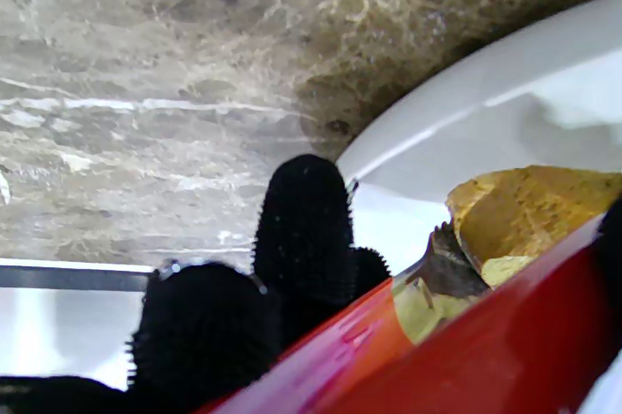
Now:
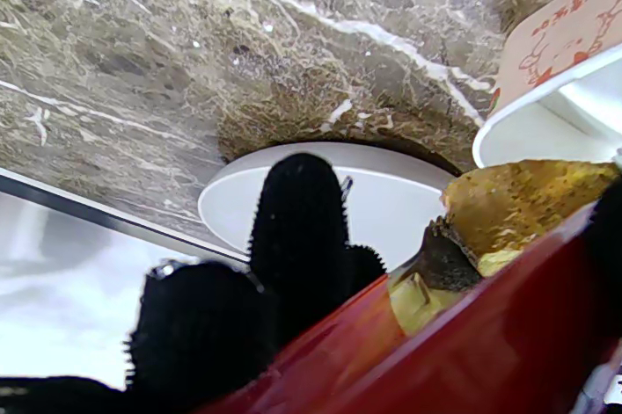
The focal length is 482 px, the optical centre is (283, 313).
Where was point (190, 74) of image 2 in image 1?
out of view
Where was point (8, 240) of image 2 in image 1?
[9, 351]
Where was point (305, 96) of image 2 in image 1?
out of view
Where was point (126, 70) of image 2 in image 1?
out of view
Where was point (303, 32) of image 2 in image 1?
out of view
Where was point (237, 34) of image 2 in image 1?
out of view
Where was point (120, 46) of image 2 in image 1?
out of view
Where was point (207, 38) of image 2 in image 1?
out of view
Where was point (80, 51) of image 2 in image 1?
out of view
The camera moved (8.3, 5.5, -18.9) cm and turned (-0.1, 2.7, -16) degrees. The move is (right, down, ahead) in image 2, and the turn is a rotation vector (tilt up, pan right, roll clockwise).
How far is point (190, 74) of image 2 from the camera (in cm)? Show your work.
In image 1: out of view, so can't triangulate
Depth ≈ 29.5 cm
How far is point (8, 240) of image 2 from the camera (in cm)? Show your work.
In image 1: (9, 351)
Lens distortion: small
Without the rotation = (9, 351) rotated by (0.1, -2.7, 16) degrees = (-21, 269)
Parallax in x = -21 − 8 = -29 px
Pixels from centre = -21 − 283 = -304 px
Depth = (focal length × move right − pixels from centre × move ahead) / parallax = (482 × 8.3 − (-304) × (-18.9)) / (-29) = (4000.6 − 5745.6) / (-29) = -1745 / (-29) = 60.2 cm
